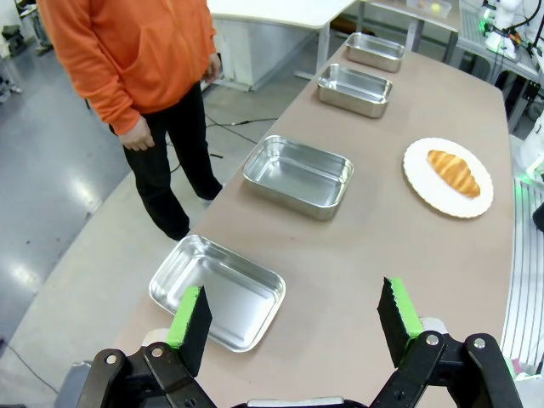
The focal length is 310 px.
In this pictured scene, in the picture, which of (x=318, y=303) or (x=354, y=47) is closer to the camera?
(x=318, y=303)

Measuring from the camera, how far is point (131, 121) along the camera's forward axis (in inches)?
30.05

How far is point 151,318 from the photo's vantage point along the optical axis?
1.459 ft

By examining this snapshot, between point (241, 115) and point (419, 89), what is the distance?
4.990 feet

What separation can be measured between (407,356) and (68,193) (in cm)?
224.5

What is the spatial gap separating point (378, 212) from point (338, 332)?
24.1 cm

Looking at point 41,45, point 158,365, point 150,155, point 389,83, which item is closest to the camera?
point 158,365

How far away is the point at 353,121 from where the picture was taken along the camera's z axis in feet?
2.325

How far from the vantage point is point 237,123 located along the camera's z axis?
2.083 m

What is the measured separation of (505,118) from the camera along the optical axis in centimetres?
74.1

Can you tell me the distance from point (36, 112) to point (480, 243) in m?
3.603

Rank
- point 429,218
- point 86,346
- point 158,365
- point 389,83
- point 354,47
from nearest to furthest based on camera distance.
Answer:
point 158,365 → point 429,218 → point 389,83 → point 354,47 → point 86,346

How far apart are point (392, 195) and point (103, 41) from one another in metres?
0.750

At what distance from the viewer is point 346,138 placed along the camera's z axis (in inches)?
26.50

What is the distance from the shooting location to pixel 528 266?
24.67 inches

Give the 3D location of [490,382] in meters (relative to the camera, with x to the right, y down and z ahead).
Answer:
(0.065, 0.052, 0.064)

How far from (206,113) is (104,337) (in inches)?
64.76

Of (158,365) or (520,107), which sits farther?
(520,107)

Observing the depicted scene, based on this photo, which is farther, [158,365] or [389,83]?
[389,83]

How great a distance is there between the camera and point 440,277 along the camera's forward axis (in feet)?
1.568

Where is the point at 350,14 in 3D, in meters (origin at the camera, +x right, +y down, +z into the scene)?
(0.869, -2.136, 2.860)

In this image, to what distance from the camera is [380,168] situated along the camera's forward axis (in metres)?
0.620

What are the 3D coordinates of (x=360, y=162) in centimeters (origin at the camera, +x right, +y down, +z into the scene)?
(18.9, -9.7, 63.1)
